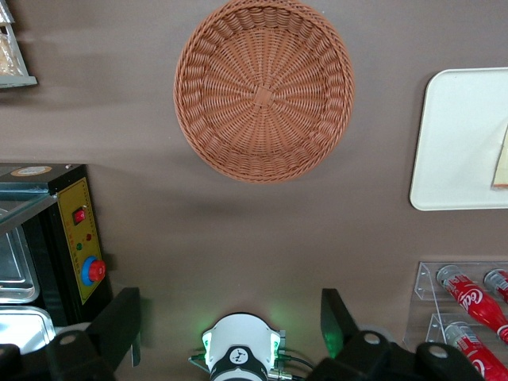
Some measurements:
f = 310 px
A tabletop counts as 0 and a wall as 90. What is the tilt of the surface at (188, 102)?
54 degrees.
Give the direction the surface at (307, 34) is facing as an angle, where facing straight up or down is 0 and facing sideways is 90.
56 degrees.
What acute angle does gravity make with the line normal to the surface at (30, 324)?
2 degrees.
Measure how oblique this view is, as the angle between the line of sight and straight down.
21 degrees.
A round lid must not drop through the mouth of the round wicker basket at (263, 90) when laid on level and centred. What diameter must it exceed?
0.275 m.
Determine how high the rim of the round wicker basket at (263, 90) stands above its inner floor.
0.045 m.
